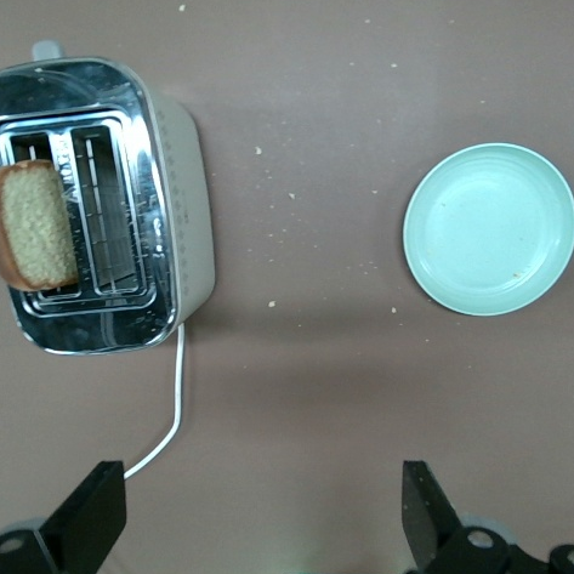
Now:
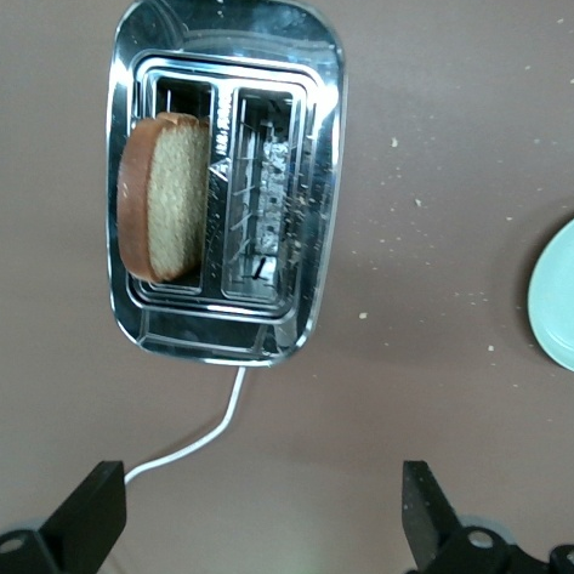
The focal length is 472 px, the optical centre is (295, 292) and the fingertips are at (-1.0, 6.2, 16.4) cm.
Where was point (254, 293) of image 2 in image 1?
[122, 287]
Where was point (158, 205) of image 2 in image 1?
[19, 229]
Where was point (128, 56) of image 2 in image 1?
out of view
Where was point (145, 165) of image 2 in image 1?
out of view
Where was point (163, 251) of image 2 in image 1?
[35, 265]
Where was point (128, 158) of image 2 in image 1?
out of view
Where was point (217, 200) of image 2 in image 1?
[75, 219]
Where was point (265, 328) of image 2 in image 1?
[136, 313]
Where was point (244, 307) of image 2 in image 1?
[116, 300]
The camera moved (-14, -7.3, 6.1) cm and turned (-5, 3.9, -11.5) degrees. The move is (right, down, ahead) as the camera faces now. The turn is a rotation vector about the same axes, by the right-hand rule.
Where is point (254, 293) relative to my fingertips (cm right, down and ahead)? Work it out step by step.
In image 1: (122, 287)
Lens distortion: small
Corrected for the turn = (122, 287) rotated by (5, -3.9, 11.5) degrees = (92, 206)
Shift in x = 92 - 254 = -162 px
Pixels from centre = 92 - 295 = -203 px
Depth = (focal length * move right - pixels from centre * move ahead) / shift = (472 * (-14) - (-203) * 6.1) / (-162) = (-6608 - (-1238.3)) / (-162) = -5369.7 / (-162) = 33.1 cm
Right of the camera = (x - centre x) * depth / focal length = (254 - 295) * 33.1 / 472 = -2.9 cm
Down from the camera = (y - centre y) * depth / focal length = (293 - 292) * 33.1 / 472 = 0.1 cm
From the fingertips = (right, down, depth) - fingertips = (-2.9, 0.1, 33.1) - (-1.0, 6.2, 16.4) = (-1.9, -6.1, 16.7) cm
Between the fingers? no
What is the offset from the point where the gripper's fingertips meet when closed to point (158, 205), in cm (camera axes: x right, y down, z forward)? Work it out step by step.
In image 1: (19, 229)
Lens distortion: small
Corrected for the turn = (19, 229) rotated by (5, -3.9, 11.5) degrees = (-8, 122)
Shift in x = -8 - 158 = -166 px
Pixels from centre = -8 - 295 = -303 px
Depth = (focal length * move right - pixels from centre * move ahead) / shift = (472 * (-14) - (-303) * 6.1) / (-166) = (-6608 - (-1848.3)) / (-166) = -4759.7 / (-166) = 28.7 cm
Right of the camera = (x - centre x) * depth / focal length = (158 - 295) * 28.7 / 472 = -8.3 cm
Down from the camera = (y - centre y) * depth / focal length = (205 - 292) * 28.7 / 472 = -5.3 cm
From the fingertips = (right, down, depth) - fingertips = (-8.3, -5.3, 28.7) - (-1.0, 6.2, 16.4) = (-7.3, -11.5, 12.3) cm
Between the fingers? no
